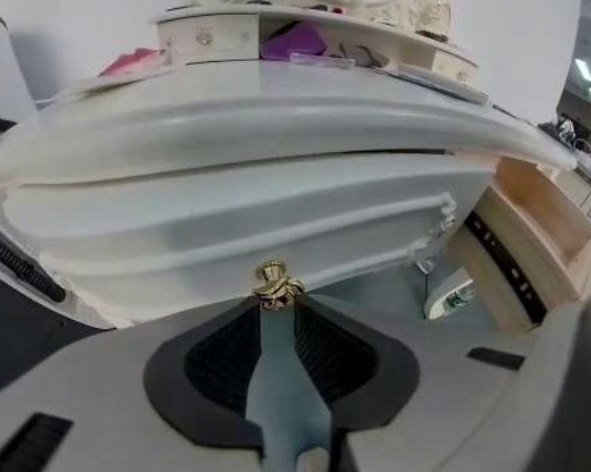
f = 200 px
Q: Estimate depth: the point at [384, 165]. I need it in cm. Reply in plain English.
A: Looking through the camera, the point at [384, 165] is about 10.3cm away.
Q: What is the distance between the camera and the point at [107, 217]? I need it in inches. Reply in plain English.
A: The z-distance from the camera to the point at [107, 217] is 2.5in.
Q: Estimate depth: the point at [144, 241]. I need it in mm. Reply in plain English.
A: The estimated depth of the point at [144, 241] from the camera is 71mm.
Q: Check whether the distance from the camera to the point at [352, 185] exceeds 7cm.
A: Yep
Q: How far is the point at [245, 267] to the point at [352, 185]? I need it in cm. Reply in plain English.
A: Going straight from the point at [245, 267] to the point at [352, 185] covers 6.9cm.
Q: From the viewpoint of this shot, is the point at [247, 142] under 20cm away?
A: Yep
